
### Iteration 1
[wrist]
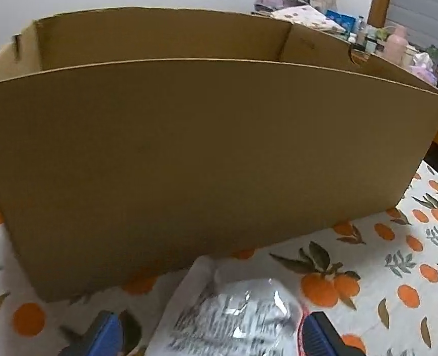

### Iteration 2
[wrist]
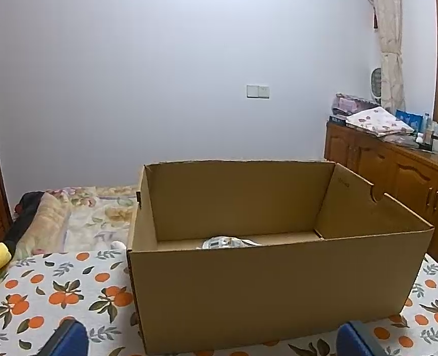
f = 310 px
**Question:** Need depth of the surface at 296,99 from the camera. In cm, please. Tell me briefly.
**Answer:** 223.1 centimeters.

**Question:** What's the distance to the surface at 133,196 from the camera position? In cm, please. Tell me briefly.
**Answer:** Somewhere near 136.0 centimeters.

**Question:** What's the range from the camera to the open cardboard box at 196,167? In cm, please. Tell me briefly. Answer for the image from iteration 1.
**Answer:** Estimated at 13.3 centimeters.

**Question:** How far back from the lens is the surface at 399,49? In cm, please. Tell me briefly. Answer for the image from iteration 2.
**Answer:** It's roughly 183.9 centimeters from the lens.

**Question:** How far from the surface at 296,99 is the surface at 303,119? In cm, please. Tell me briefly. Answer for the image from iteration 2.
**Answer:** Best guess: 16.6 centimeters.

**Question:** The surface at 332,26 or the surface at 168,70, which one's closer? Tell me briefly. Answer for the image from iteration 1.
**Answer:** Closer: the surface at 168,70

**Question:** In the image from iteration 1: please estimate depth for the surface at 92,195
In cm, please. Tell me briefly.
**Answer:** That's 11.8 centimeters.

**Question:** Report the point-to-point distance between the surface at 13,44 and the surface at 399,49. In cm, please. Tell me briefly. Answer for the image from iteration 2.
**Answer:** Around 264.9 centimeters.

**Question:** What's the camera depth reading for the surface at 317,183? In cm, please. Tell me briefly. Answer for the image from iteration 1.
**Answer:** That's 18.0 centimeters.

